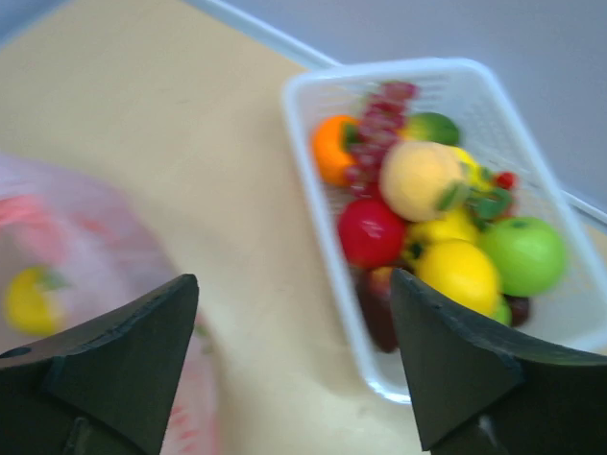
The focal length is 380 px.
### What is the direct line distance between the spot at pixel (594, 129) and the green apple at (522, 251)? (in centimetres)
Around 22.8 centimetres.

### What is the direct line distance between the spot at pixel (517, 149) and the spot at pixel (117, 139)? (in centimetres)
Around 47.7 centimetres.

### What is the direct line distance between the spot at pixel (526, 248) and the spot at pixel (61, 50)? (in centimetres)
Around 63.1 centimetres.

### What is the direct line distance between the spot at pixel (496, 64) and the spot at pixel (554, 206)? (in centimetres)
Around 18.8 centimetres.

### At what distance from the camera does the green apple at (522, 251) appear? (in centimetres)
Around 34.6 centimetres.

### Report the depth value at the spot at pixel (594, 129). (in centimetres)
Around 44.9 centimetres.

